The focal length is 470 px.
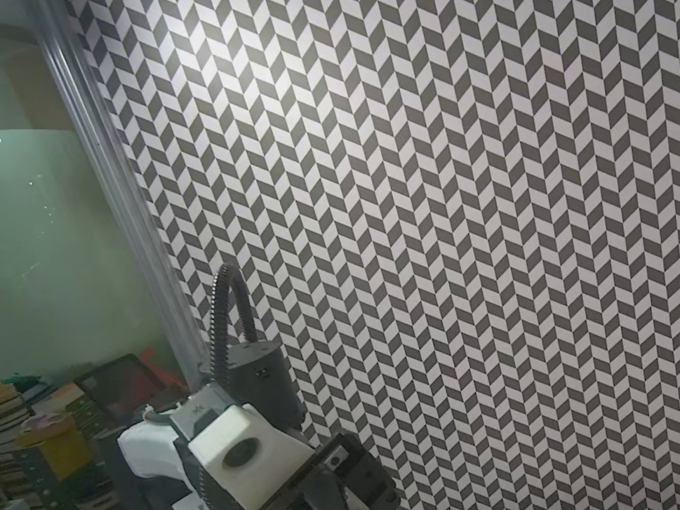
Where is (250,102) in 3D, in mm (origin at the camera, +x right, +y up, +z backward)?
(-113, 197, -765)

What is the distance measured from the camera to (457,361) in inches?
28.28

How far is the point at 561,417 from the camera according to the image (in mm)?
668

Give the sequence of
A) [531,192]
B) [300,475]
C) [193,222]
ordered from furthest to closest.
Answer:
1. [193,222]
2. [531,192]
3. [300,475]

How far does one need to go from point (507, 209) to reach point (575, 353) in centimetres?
23.1

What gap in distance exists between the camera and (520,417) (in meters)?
0.694

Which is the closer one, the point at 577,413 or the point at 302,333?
the point at 577,413

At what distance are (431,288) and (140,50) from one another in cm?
52.1

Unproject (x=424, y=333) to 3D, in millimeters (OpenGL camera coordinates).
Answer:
(134, -116, -731)

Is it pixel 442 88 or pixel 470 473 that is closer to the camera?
pixel 442 88

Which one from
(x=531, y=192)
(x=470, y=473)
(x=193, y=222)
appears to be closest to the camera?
(x=531, y=192)

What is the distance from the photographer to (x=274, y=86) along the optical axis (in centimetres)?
74.5

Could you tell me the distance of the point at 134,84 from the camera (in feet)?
2.727

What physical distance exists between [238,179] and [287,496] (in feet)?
1.852

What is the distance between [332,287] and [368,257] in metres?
0.078

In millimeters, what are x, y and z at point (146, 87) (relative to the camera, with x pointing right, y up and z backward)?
(-260, 219, -826)

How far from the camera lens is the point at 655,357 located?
1.961ft

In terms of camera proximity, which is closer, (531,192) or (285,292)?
(531,192)

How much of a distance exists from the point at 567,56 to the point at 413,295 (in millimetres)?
376

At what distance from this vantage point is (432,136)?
669mm

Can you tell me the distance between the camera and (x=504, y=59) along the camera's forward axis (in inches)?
24.21

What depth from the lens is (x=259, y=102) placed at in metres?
0.759

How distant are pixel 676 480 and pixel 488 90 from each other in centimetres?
63.5
